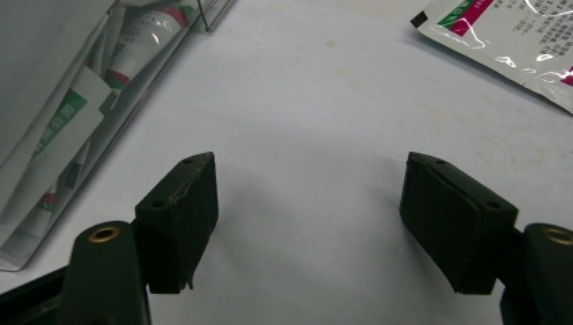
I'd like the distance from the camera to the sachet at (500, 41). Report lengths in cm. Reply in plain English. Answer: The depth of the sachet at (500, 41) is 13.7 centimeters.
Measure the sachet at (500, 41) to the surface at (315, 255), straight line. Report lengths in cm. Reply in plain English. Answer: The estimated distance from the surface at (315, 255) to the sachet at (500, 41) is 13.2 centimeters.
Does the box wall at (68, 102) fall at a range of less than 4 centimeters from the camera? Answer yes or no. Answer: no
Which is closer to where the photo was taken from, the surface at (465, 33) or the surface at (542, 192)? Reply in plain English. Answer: Comparing the surface at (465, 33) and the surface at (542, 192), the smaller distance from the camera belongs to the surface at (542, 192).
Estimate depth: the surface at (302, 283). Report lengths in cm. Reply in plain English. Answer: The surface at (302, 283) is at a depth of 9.7 centimeters.
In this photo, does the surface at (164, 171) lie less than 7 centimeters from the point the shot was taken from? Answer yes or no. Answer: no
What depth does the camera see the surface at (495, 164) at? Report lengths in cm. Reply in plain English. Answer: The camera depth at the surface at (495, 164) is 11.4 centimeters.
